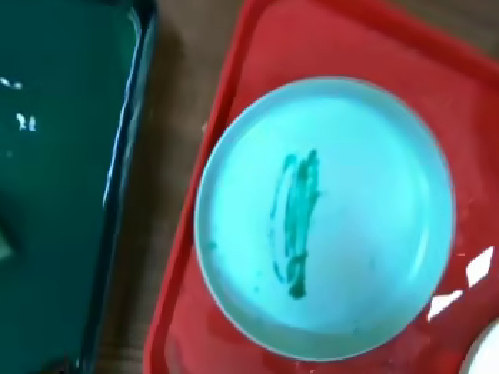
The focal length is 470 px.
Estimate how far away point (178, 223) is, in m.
0.291
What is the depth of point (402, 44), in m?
0.344
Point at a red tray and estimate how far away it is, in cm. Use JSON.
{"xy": [318, 30], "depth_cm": 31.9}
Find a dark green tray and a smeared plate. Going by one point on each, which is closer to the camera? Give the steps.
Dark green tray: at (35, 23), depth ≈ 25.4 cm
Smeared plate: at (323, 203), depth ≈ 32.6 cm
Depths: 25.4 < 32.6
Answer: dark green tray
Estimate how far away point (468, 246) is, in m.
0.376
